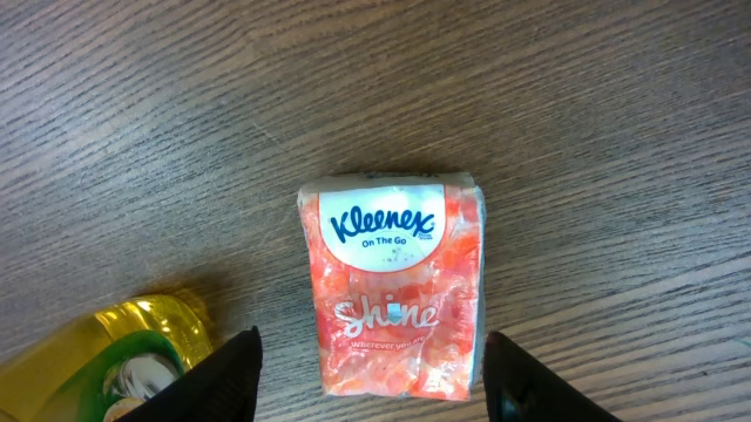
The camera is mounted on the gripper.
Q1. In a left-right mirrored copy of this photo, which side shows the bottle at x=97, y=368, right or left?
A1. right

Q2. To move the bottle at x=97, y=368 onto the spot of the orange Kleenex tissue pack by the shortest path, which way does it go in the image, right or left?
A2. right

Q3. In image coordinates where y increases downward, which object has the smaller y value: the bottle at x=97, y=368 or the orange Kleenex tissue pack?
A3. the orange Kleenex tissue pack

